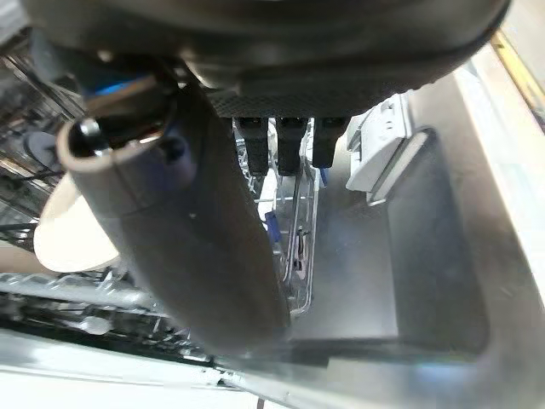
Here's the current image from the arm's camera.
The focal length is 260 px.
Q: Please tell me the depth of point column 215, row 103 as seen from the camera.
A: 0.066 metres.
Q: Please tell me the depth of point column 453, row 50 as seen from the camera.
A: 0.047 metres.
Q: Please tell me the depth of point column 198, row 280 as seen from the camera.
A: 0.068 metres.
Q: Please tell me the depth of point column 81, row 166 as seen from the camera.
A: 0.048 metres.
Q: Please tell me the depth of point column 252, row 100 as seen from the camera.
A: 0.066 metres.
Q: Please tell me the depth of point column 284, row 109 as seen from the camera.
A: 0.071 metres.
